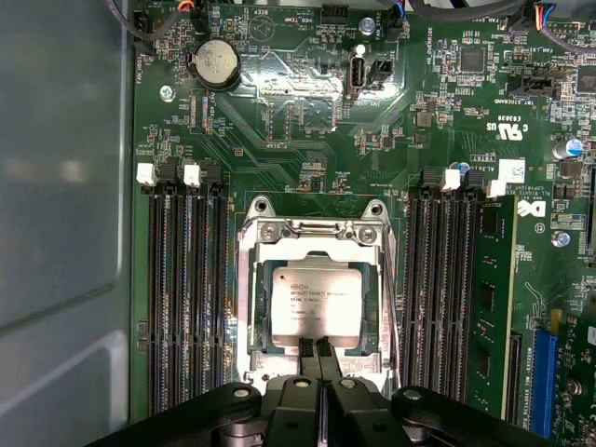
Can you measure the coin battery at 215,62 to the metal-framed socket at 250,307? Answer in a sentence. -> The 3D distance between the coin battery at 215,62 and the metal-framed socket at 250,307 comes to 11.8 cm.
Tell me the distance between the cpu at 314,302 and the spot at 88,303. Answer in a sentence. -> The distance of the cpu at 314,302 from the spot at 88,303 is about 9.7 cm.
Distance of the metal-framed socket at 250,307 from camera < 30 cm? (yes/no) -> yes
What is the depth value of the cpu at 314,302? Answer in a sentence. -> The camera sees the cpu at 314,302 at a depth of 17.6 cm.
What's the distance to the coin battery at 215,62 from the camera position? Answer in a sentence. -> Measured from the camera, the coin battery at 215,62 is 17.3 cm away.
How far is the spot at 429,191 from me, looking through this camera? Answer in a sentence. -> The camera's distance to the spot at 429,191 comes out to 16.9 cm.
